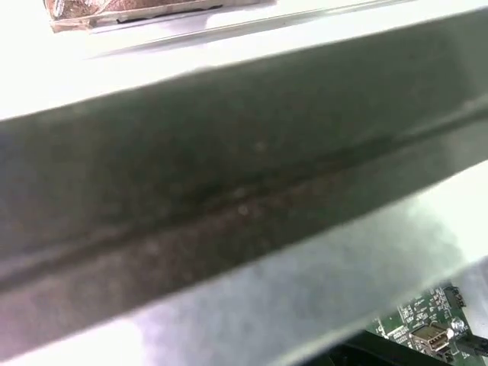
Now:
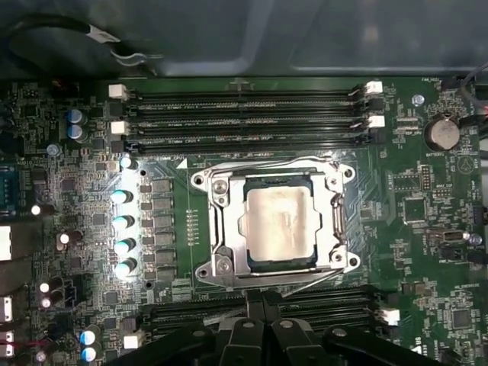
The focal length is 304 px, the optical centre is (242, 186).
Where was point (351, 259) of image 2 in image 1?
out of view
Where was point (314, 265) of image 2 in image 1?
out of view
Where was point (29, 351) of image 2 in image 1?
out of view
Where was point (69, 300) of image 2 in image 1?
out of view
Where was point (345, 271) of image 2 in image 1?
out of view
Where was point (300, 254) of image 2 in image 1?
out of view
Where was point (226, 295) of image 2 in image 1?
out of view
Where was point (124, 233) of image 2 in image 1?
out of view
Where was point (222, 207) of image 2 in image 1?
out of view
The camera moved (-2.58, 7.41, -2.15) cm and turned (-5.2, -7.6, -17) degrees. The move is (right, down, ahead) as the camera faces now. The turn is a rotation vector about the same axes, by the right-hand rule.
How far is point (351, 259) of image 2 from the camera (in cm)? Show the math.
Same point in image 1: out of view, so can't triangulate
Depth by eye ~ 19.2 cm
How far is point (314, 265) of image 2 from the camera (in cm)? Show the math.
Same point in image 1: out of view, so can't triangulate
Depth by eye ~ 18.3 cm
